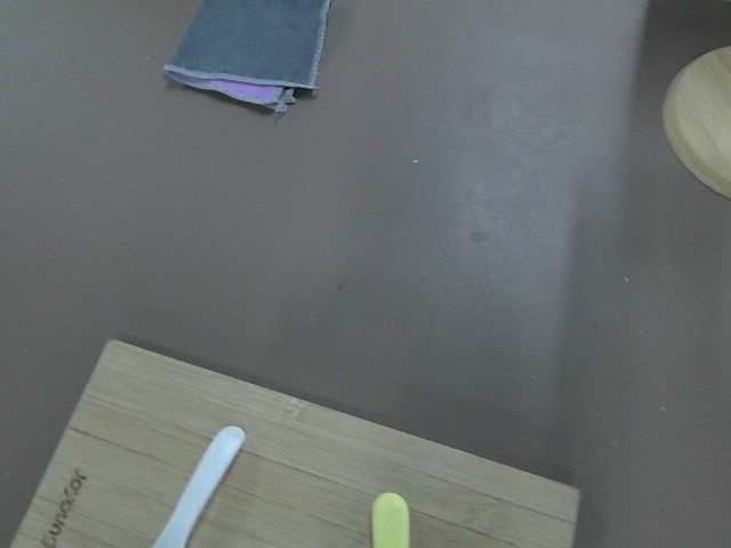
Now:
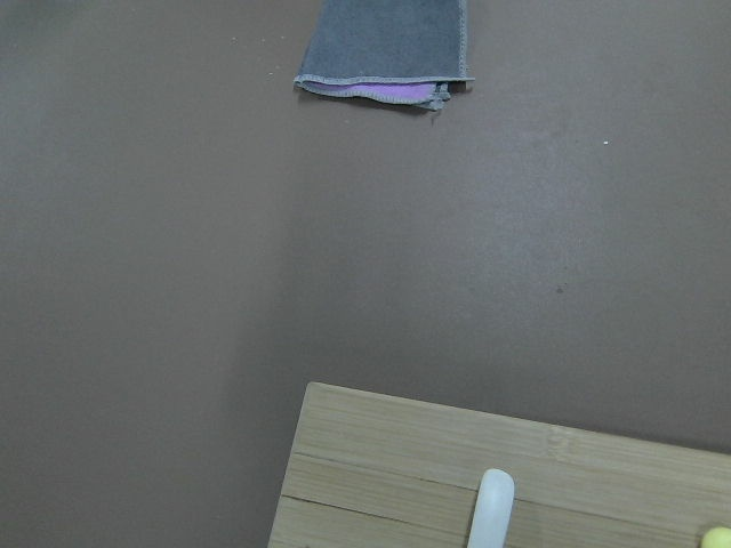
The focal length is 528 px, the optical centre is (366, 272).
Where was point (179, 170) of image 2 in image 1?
[50, 140]
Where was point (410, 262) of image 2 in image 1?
[225, 247]
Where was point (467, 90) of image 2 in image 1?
[313, 97]
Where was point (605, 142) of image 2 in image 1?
[415, 160]
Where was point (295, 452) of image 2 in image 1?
[86, 395]
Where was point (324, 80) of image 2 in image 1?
[187, 72]
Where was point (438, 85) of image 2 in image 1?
[284, 89]
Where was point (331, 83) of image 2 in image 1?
[193, 76]
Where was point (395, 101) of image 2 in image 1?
[246, 99]
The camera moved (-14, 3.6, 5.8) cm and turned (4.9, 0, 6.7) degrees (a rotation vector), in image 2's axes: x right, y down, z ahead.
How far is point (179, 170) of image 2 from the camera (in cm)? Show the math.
Same point in image 1: (50, 140)
Lens distortion: small
With the camera's turn undone = (50, 140) rotated by (-4.9, 0, -6.7) degrees = (44, 224)
Shift in x = 44 - 179 = -135 px
Pixels from centre = 44 - 366 = -322 px
Depth = (focal length * move right - pixels from centre * move ahead) / shift = (528 * (-14) - (-322) * 5.8) / (-135) = (-7392 - (-1867.6)) / (-135) = -5524.4 / (-135) = 40.9 cm
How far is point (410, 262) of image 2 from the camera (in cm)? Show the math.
Same point in image 1: (225, 247)
Lens distortion: small
With the camera's turn undone = (225, 247) rotated by (-4.9, 0, -6.7) degrees = (226, 309)
Shift in x = 226 - 410 = -184 px
Pixels from centre = 226 - 366 = -140 px
Depth = (focal length * move right - pixels from centre * move ahead) / shift = (528 * (-14) - (-140) * 5.8) / (-184) = (-7392 - (-812)) / (-184) = -6580 / (-184) = 35.8 cm
